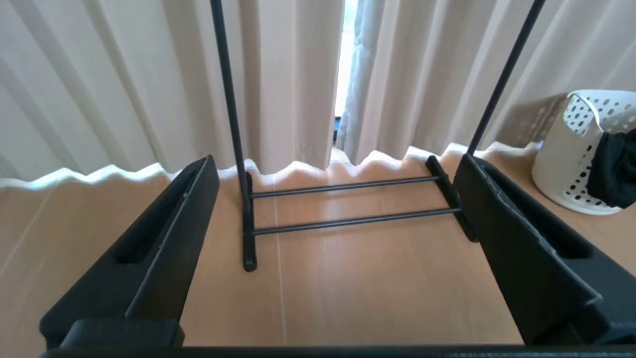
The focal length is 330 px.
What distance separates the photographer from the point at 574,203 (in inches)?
46.44

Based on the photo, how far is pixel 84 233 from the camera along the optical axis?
1127 millimetres

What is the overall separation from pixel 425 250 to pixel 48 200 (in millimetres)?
1392

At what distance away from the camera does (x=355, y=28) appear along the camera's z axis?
1.003 m

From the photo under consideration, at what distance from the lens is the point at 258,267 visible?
1034 millimetres

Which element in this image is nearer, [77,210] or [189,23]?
[189,23]

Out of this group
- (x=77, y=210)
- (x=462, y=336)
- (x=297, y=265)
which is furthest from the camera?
(x=77, y=210)

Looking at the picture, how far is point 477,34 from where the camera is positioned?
1019 mm

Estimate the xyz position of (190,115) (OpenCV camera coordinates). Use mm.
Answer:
(-436, -220, 1154)

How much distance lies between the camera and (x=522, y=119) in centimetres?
133.9

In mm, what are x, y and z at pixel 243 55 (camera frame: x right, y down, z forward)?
(-212, -371, 987)

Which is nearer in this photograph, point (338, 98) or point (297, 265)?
point (297, 265)

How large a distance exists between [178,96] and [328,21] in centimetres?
54.8

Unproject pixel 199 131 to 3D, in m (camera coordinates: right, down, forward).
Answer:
(-0.421, -0.171, 1.201)

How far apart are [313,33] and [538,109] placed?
961 millimetres

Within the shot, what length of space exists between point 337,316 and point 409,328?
202 millimetres

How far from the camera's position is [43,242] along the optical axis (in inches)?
43.21

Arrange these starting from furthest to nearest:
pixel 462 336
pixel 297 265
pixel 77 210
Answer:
pixel 77 210 > pixel 297 265 > pixel 462 336

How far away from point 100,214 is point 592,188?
169.7cm

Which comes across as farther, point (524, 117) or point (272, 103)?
point (524, 117)

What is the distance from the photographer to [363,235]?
1.127 meters

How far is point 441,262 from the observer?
1054 mm

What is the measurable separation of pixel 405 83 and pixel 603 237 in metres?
0.878
